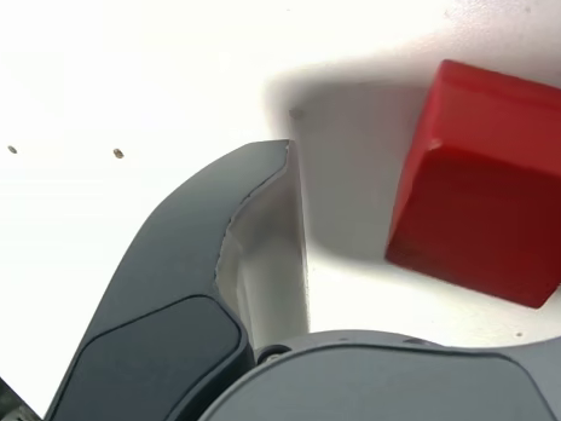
Relative to the camera, is the spot at pixel (x=255, y=42) nearer than the red cube at (x=507, y=182)? Answer in JSON.

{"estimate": false}

Determine the distance from the spot at pixel (x=91, y=96) to the red cube at (x=507, y=182). Measure in cm. Round it. Answer in JSON.

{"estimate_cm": 14}

ok so the spot at pixel (x=382, y=117) and the spot at pixel (x=331, y=188), which one is further away from the camera in this shot
Answer in JSON.

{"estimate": "spot at pixel (x=331, y=188)"}

Depth reading at the spot at pixel (x=91, y=96)? Measure in cm. Round it. Answer in JSON.

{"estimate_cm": 17}

Depth reading at the spot at pixel (x=307, y=74)? Measure in cm. Round it. Answer in JSON.

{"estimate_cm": 14}

If I'm looking through this camera, how far away is the spot at pixel (x=343, y=186)? Measure in cm. Round it. Answer in JSON.

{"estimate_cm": 16}

